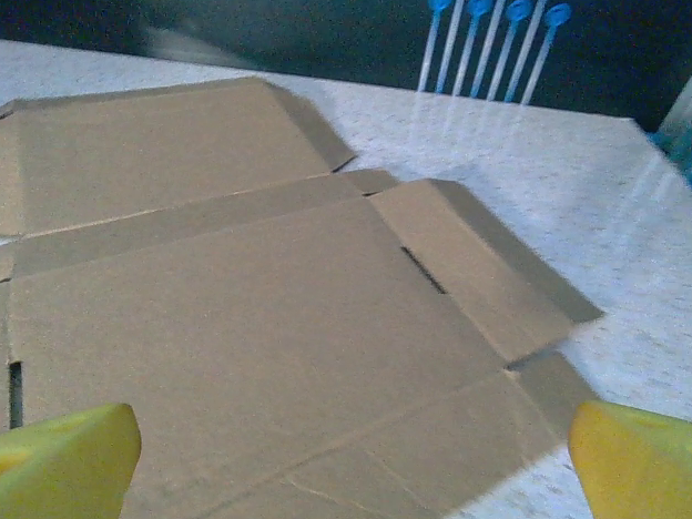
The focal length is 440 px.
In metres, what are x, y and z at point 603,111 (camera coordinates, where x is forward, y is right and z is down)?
(0.458, 0.273, -0.157)

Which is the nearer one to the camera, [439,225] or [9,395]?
[9,395]

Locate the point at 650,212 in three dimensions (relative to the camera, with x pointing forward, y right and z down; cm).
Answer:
(33.1, 23.4, -3.6)

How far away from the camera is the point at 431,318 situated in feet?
0.760

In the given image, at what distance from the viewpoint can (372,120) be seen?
396mm

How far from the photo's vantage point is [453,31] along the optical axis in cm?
41.8

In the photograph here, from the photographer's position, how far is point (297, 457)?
0.562 feet

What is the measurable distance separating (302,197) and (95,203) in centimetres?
13.1

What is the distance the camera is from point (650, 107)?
17.76 inches

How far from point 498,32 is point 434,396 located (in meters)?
0.371

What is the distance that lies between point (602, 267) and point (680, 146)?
0.887 ft

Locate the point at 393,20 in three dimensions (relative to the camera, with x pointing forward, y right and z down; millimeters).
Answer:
(415, 45, -229)

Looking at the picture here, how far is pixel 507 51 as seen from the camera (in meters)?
0.426

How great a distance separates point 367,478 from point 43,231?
226mm

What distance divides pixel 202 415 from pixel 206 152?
21.3 centimetres

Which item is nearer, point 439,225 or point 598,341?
point 598,341

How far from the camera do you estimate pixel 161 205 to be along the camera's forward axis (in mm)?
278

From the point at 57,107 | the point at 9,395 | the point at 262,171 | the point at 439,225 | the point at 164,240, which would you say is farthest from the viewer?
the point at 57,107

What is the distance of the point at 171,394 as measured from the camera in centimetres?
18.5

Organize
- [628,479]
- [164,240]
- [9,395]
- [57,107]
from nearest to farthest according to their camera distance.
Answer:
[628,479]
[9,395]
[164,240]
[57,107]

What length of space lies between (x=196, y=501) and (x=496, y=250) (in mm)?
216

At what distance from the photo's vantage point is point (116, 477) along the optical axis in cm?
8.6

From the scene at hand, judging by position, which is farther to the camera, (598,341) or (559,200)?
(559,200)
